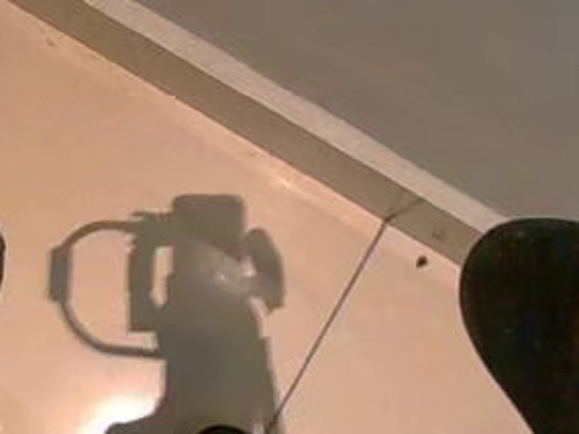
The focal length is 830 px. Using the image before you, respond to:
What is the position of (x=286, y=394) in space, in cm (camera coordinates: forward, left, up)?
(67.6, 0.5, -14.3)

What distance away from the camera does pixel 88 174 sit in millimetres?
677

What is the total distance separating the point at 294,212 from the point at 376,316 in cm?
10.9

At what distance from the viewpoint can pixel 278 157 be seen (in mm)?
702

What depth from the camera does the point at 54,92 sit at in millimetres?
682

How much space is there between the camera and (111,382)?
65.5cm

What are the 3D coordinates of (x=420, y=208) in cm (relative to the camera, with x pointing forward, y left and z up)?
(64.2, -9.7, 0.7)

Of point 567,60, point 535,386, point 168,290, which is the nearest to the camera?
point 535,386

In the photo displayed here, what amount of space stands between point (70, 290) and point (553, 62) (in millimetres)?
418

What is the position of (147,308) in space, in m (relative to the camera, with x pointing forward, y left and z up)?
(0.669, 0.117, -0.075)

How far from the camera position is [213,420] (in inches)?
26.14

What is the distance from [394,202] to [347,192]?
0.165 feet

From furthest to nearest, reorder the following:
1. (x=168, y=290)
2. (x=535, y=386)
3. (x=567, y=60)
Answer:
(x=168, y=290)
(x=567, y=60)
(x=535, y=386)

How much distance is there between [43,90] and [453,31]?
0.389 m

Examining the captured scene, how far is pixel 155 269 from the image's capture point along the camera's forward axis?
26.55 inches

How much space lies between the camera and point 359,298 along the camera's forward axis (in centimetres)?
70.0

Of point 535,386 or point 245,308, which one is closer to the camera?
point 535,386

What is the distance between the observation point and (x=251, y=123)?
0.656 m

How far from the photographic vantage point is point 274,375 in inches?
26.66

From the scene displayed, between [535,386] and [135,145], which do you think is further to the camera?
[135,145]

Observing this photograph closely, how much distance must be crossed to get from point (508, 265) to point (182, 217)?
1.961ft

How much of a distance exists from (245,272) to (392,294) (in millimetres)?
124
